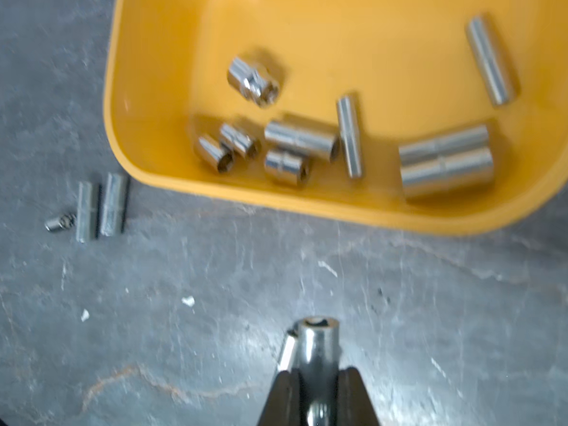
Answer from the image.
<question>To look directly at the thin socket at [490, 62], should a person facing the camera head-on turn right or left?</question>
<answer>left</answer>
<question>If something struck the long plain cylinder at [442, 174] on its right as seen in the photo, would the long plain cylinder at [442, 174] move toward the middle or the edge of the frame?</question>
<answer>the middle</answer>
